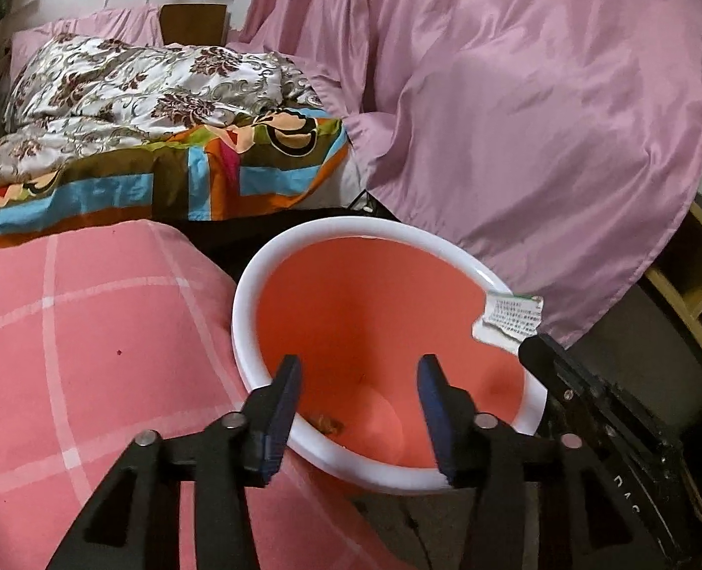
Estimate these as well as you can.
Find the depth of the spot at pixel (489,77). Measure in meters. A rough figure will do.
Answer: 0.38 meters
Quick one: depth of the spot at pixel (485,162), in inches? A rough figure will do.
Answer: 18 inches
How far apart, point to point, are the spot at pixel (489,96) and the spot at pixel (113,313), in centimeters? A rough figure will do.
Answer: 56 centimeters
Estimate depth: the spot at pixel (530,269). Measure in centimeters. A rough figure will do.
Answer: 45 centimeters
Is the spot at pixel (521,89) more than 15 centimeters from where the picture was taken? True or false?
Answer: True
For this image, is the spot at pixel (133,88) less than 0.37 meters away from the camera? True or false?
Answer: False
